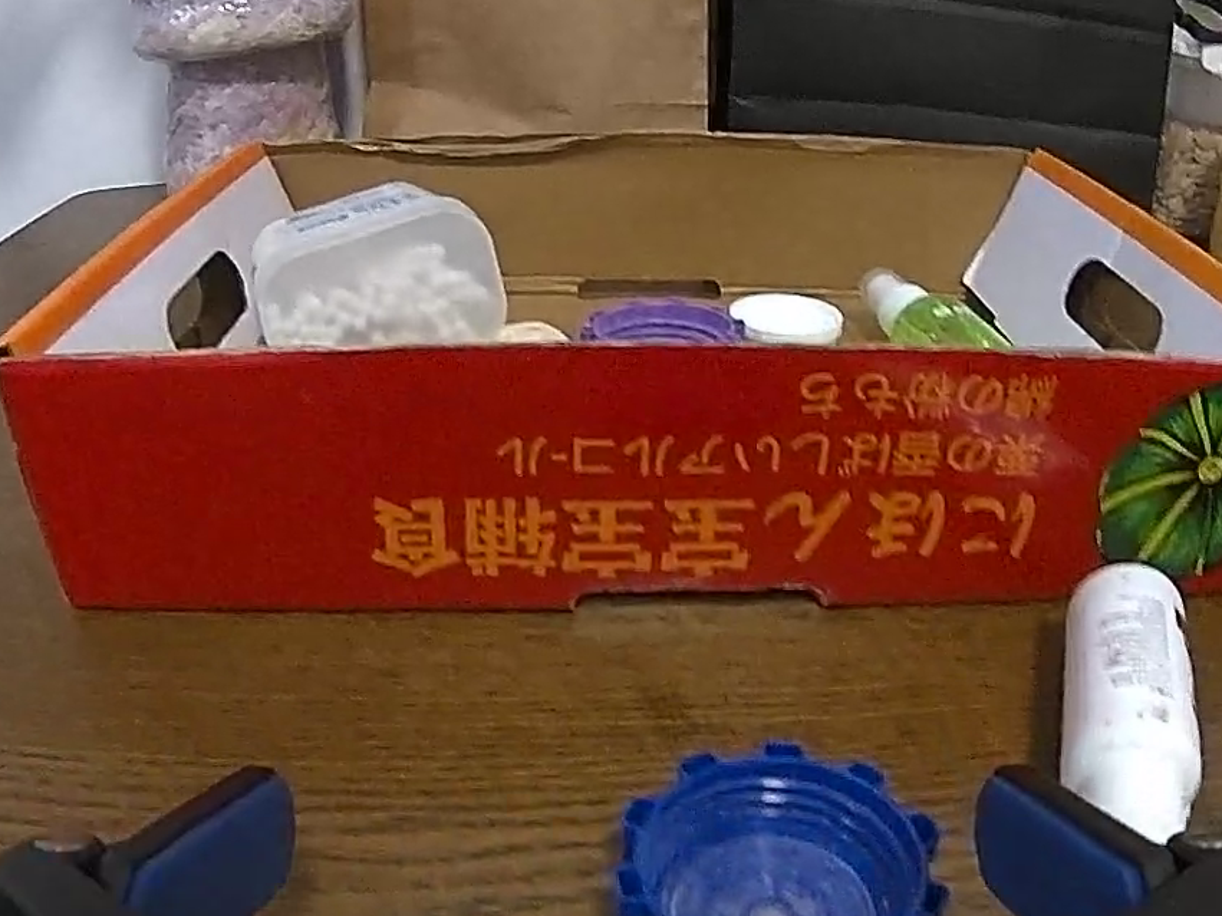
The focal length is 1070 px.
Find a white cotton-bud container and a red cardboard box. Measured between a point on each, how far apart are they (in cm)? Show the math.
White cotton-bud container: pixel (394, 263), depth ≈ 28.3 cm
Red cardboard box: pixel (1159, 412), depth ≈ 23.2 cm
Difference in the image plane ≈ 19.5 cm
Depth difference = 28.3 - 23.2 = 5.1 cm
Straight-line distance = √(difference in the image plane² + depth difference²) = √(19.5² + 5.1²) = 20.2 cm
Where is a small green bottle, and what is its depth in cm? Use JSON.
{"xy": [912, 315], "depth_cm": 36.3}
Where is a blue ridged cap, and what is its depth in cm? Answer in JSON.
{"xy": [776, 892], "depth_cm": 16.7}
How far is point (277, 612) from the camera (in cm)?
25.4
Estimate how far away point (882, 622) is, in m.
0.257
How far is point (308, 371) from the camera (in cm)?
21.7
